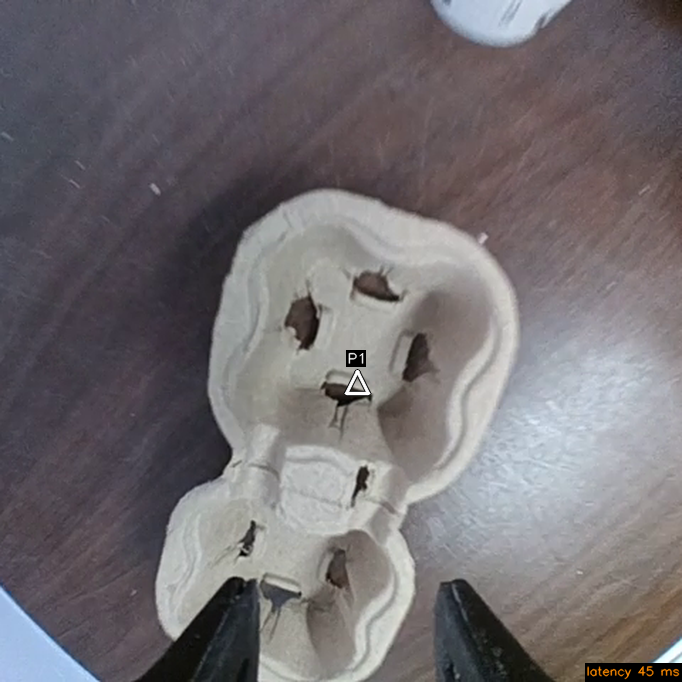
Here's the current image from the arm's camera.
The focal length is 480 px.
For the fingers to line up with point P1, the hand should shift 0.4 cm right.
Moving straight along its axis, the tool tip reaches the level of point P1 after 12.4 cm.
